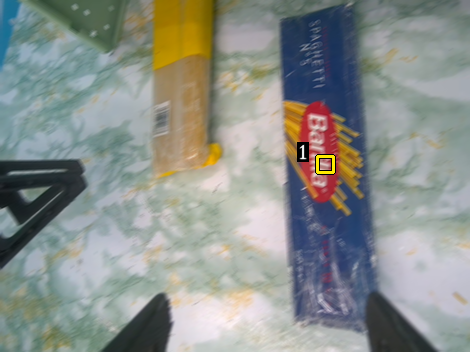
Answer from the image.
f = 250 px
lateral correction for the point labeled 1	Right: 0.05 m.
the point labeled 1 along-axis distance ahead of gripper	0.12 m.
